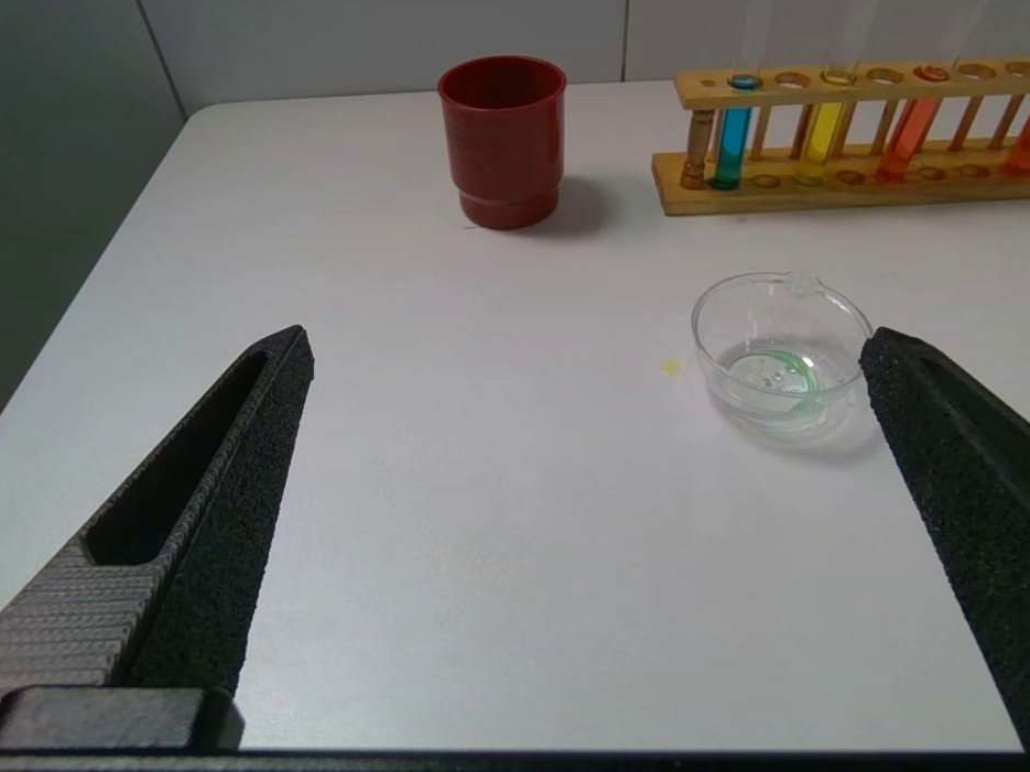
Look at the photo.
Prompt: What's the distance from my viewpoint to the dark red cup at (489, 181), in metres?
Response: Around 0.462 metres

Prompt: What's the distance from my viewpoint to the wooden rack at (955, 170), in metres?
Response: Around 0.493 metres

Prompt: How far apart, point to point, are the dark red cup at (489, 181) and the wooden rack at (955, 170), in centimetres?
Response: Around 32.6 centimetres

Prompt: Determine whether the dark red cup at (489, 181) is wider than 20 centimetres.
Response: No

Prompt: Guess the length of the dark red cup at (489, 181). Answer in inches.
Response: Around 4.5 inches

